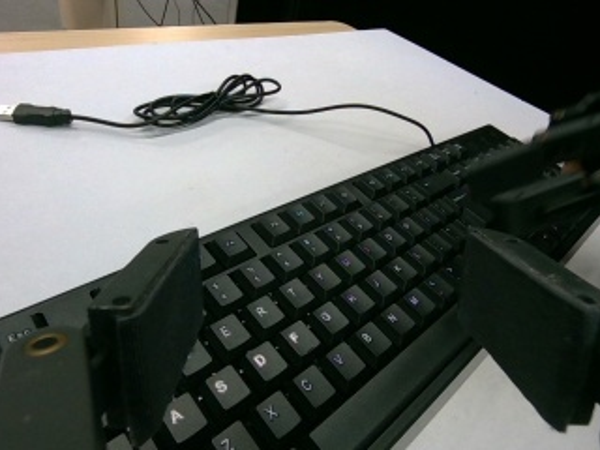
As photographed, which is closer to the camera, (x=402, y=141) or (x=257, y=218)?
(x=257, y=218)

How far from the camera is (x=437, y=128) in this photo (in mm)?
412

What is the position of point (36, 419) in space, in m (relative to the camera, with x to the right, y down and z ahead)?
(-0.033, 0.025, 0.051)

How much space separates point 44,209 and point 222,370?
0.146 m

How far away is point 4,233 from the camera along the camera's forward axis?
0.678 feet

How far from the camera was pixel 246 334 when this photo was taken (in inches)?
6.73

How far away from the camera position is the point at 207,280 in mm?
190

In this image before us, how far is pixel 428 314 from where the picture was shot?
20.3cm

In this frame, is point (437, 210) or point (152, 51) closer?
point (437, 210)

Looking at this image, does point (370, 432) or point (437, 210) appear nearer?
point (370, 432)

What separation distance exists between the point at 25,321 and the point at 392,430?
0.149 meters

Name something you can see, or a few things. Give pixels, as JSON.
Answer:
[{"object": "cable coil", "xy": [203, 100]}]

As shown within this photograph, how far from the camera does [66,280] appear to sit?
195 millimetres

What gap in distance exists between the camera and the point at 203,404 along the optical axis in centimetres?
15.0

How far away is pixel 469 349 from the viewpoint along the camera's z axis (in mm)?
198

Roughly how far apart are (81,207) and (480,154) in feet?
1.001

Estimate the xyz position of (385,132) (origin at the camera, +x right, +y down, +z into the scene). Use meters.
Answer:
(0.080, -0.087, 0.383)

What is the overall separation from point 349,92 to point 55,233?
31.8 centimetres
